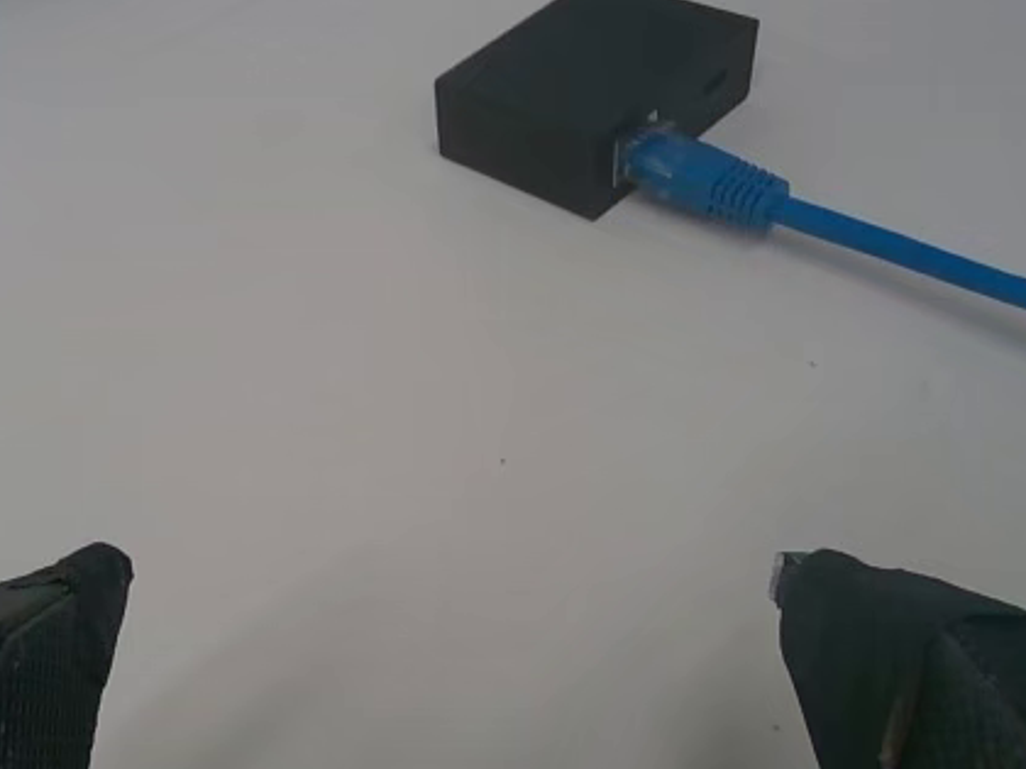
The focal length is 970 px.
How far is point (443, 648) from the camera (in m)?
0.14
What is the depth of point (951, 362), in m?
0.16
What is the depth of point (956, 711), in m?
0.07
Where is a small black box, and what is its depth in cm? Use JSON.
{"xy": [614, 59], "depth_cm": 20.4}
